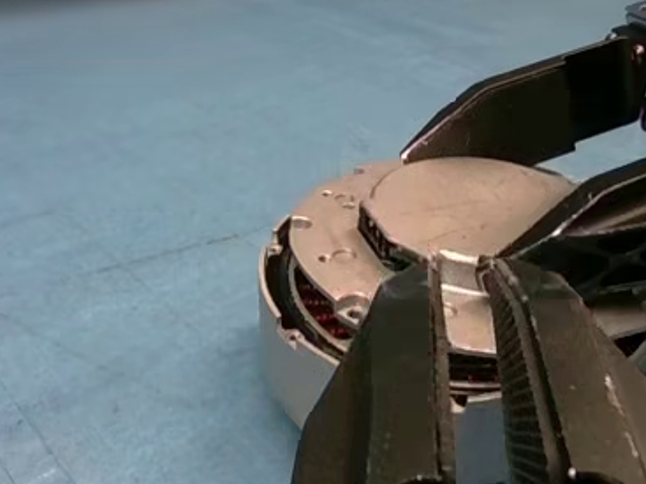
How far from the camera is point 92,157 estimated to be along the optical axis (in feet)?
0.860

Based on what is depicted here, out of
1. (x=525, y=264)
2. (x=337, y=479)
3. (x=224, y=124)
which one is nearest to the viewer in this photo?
(x=337, y=479)

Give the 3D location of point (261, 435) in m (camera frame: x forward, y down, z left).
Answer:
(0.160, 0.043, 0.013)

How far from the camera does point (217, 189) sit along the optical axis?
0.811 ft

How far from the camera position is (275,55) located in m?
0.380

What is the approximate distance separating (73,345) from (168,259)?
4.0cm

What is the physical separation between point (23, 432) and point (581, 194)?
12.7 cm

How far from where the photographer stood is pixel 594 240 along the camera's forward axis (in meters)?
0.121

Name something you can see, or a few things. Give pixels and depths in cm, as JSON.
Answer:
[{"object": "motor housing", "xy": [298, 354], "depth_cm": 14.1}]

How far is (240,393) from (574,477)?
11.8 centimetres

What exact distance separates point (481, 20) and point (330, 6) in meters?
0.106

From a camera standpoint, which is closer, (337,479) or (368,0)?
(337,479)

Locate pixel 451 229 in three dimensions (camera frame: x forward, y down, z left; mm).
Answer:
(144, -3, -27)

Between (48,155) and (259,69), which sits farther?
(259,69)

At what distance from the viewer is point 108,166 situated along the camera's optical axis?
0.257 meters

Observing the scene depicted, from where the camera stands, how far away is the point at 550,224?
0.125m

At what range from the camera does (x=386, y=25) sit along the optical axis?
0.441 meters

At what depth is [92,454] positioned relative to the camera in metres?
0.155
